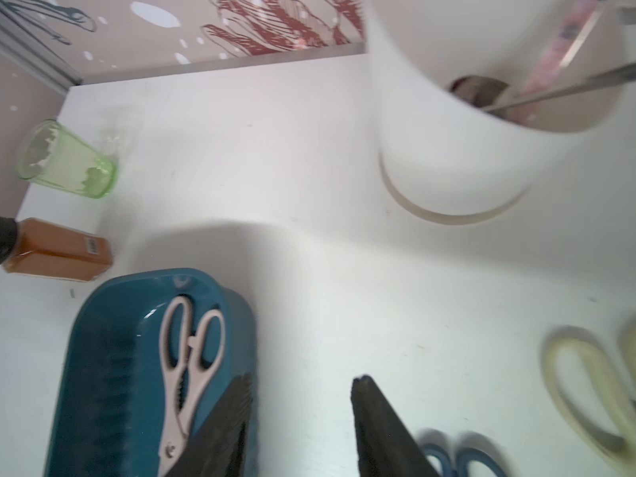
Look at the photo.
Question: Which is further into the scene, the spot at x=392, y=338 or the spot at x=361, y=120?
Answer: The spot at x=361, y=120.

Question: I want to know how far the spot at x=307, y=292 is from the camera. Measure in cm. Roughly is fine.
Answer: 24 cm.

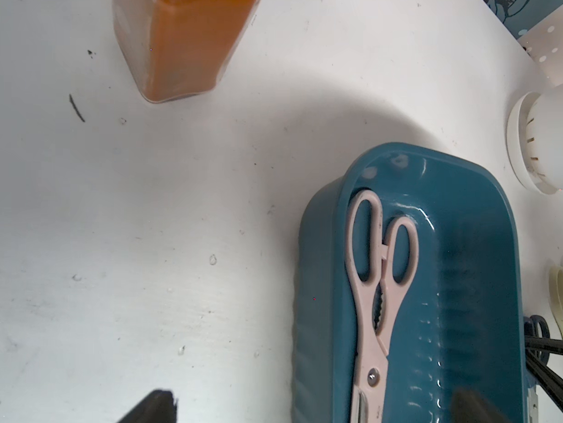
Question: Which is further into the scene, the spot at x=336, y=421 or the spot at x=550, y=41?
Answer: The spot at x=550, y=41.

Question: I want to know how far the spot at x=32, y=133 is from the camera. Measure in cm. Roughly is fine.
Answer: 16 cm.

